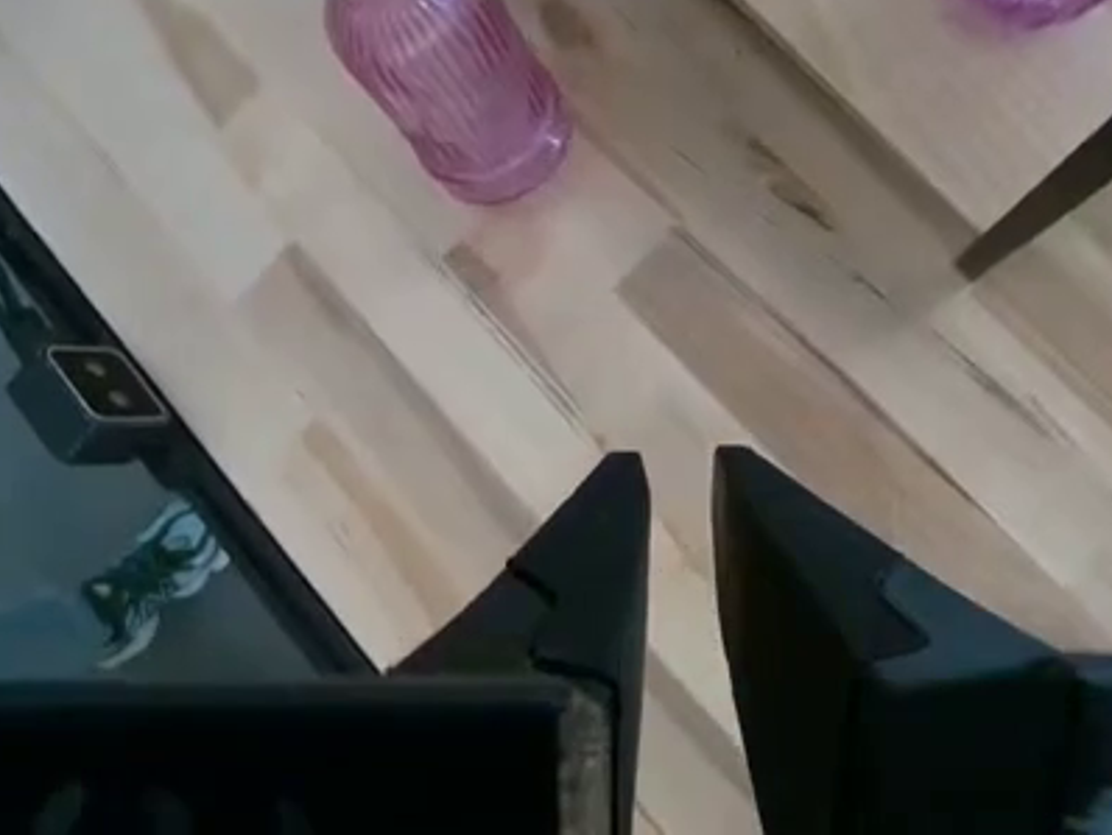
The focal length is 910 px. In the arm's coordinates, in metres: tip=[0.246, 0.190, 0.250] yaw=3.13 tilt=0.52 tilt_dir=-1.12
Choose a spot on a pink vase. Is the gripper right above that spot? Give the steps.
Pink vase: pixel (426, 37)
Where the gripper would land: (781, 444)
Error right in the image ≈ -0.108 m
Error up in the image ≈ 0.135 m
Image right, in the arm's axes = (cos(yaw), sin(yaw)) = (cos(3.13), sin(3.13)) = (-1.000, 0.012)
Image up, in the arm's axes = (-sin(yaw), cos(yaw)) = (-0.012, -1.000)
Move = error right · image right + error up · image up = -0.108 · (-1.000, 0.012) + 0.135 · (-0.012, -1.000) = (0.106, -0.136) m
Goal = tip + move = (0.246, 0.190) + (0.106, -0.136) = (0.352, 0.054) m
Distance to move = √(0.106² + (-0.136)²) = 0.172 m
Lined up (within 0.02 m)? 0.172 ≥ 0.02, so no
